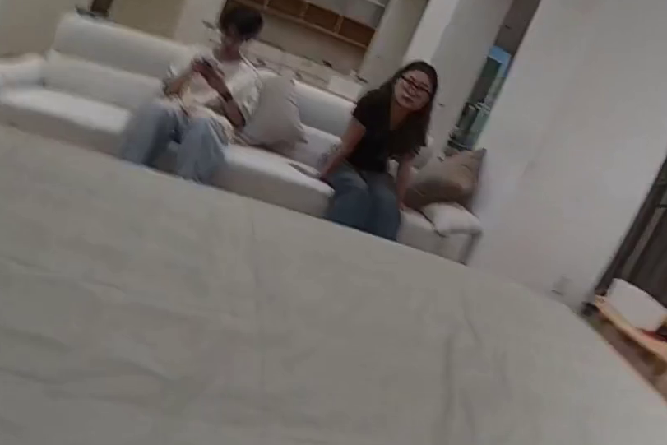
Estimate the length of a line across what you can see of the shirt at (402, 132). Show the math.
Actual span ≈ 29.0 cm
Endpoints: (363, 128), (424, 135)
Apparent span = √((424 − 363)² + (135 − 128)²) = 61 px
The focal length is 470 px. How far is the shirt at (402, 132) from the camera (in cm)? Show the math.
Distance from the camera = focal length × actual span / apparent span = 470 × 29.0 / 61 = 223.4 cm
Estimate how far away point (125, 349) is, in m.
0.46
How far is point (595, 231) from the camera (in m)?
2.29
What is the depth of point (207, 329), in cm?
56.4
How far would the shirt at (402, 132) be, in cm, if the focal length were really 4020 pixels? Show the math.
Distance from the camera = focal length × actual span / apparent span = 4020 × 29.0 / 61 = 1911.1 cm
